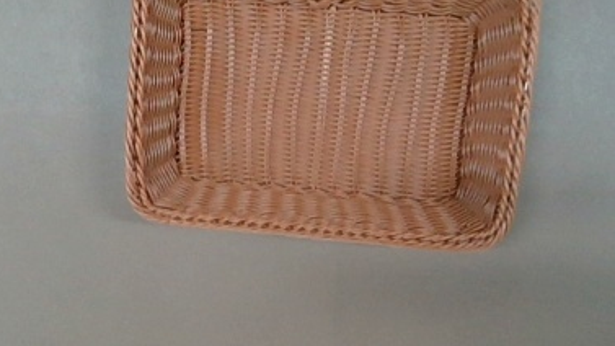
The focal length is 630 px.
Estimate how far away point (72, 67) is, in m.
0.604
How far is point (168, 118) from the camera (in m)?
0.589
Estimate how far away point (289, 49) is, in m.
0.592
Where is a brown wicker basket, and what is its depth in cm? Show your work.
Position in the image: (336, 95)
Edge pixels: (131, 74), (527, 112)
Size in the image = √((527 − 131)² + (112 − 74)²) = 398 px
True size ≈ 34.0 cm
Distance = focal length × true size / size in the image = 630 × 34.0 / 398 = 53.8 cm
